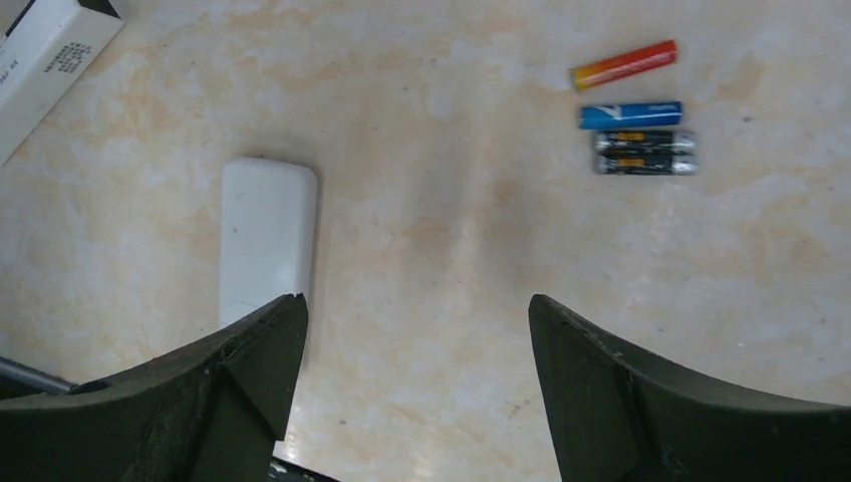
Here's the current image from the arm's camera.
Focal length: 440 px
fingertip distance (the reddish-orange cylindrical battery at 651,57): 6in
